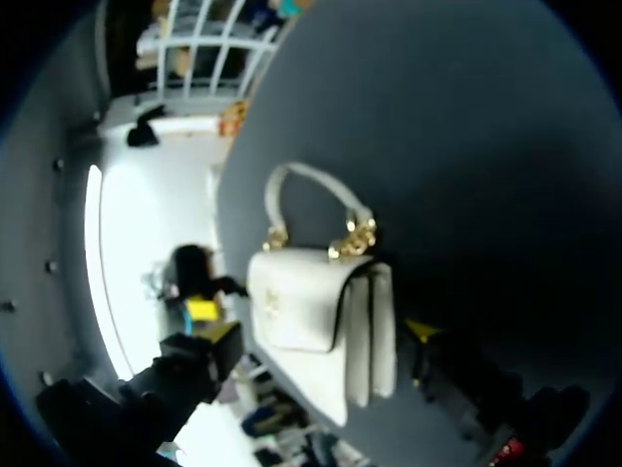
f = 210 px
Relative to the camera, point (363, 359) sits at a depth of 0.138 m.
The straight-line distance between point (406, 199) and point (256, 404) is 2.930 m.
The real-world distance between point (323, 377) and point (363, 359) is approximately 0.033 m.
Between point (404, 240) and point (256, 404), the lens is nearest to point (404, 240).
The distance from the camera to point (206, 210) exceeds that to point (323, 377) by 2.380 m.
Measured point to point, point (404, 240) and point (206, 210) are 2.787 m apart.
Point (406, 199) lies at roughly 0.125 m from the camera.
